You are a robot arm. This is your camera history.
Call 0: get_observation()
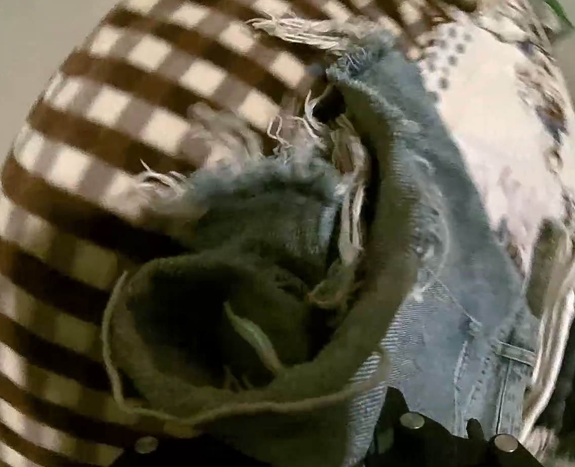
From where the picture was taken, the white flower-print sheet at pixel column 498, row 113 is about 249 mm away.
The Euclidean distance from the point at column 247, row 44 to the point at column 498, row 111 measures 258 mm.
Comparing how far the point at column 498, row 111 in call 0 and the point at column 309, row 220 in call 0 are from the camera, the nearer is the point at column 309, row 220 in call 0.
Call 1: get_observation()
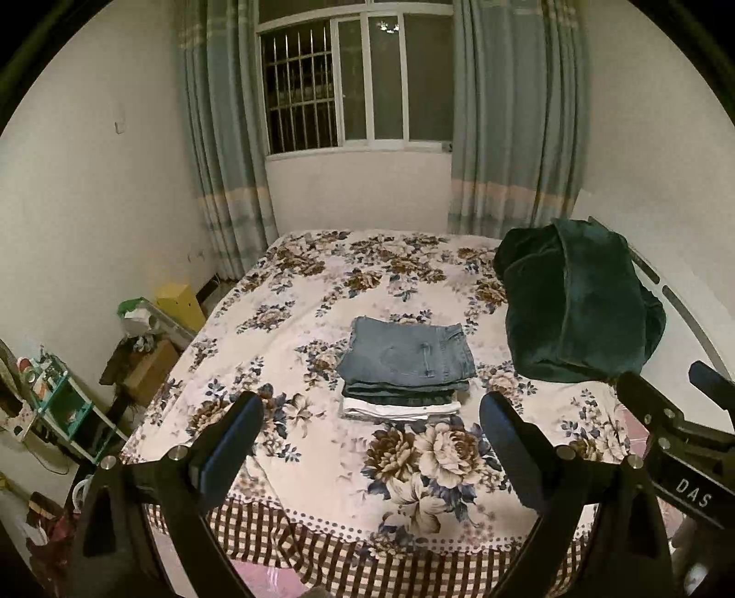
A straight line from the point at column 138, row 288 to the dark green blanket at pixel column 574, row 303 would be 2398 mm long.
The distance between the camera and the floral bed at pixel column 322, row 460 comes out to 658 mm.
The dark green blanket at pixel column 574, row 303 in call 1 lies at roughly 773 mm from the camera.
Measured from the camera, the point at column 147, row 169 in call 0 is 130 mm away.
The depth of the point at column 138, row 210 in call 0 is 130 mm.
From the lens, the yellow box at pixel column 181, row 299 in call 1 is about 1601 mm away.
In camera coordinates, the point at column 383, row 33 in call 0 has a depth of 175 mm.
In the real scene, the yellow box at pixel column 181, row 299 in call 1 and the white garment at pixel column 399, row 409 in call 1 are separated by 1655 mm, point to point.
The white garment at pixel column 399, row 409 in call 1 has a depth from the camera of 711 mm.
